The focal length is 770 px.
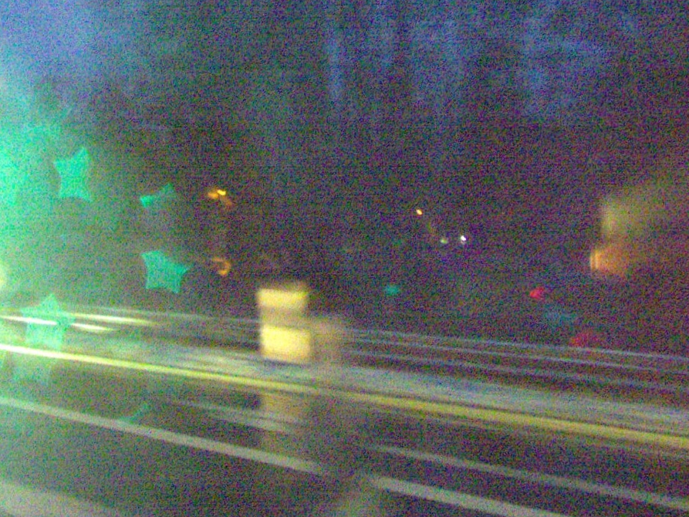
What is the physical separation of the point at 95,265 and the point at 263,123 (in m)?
8.16

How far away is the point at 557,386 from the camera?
10024mm

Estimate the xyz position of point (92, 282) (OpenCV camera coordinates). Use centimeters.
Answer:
(-1010, 94, 2991)

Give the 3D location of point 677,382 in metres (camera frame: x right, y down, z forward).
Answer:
(4.14, 1.53, 10.78)

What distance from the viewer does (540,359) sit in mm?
11688

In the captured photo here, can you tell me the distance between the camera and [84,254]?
3048 cm

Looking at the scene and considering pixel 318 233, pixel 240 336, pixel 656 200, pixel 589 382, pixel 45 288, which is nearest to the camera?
pixel 589 382

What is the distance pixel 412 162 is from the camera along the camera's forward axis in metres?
53.7

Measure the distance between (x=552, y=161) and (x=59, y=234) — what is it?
2059 cm

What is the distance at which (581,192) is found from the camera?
23.8 m

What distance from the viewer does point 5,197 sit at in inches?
2723

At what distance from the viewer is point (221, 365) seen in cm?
937

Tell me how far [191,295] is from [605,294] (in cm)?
3075

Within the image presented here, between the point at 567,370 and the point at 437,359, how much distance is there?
1.90m

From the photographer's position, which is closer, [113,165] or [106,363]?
[106,363]

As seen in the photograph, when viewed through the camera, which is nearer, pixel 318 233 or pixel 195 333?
pixel 195 333

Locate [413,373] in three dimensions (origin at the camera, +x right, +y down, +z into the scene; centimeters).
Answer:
(91, 153, 1090)

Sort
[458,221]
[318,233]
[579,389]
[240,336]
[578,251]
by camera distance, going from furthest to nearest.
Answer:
[578,251]
[458,221]
[318,233]
[240,336]
[579,389]

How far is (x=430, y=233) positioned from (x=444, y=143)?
848cm

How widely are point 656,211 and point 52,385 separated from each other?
3517 centimetres

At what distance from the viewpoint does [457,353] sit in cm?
1228

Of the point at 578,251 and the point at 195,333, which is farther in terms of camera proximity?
the point at 578,251

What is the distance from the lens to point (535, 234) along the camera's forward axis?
86.9 ft
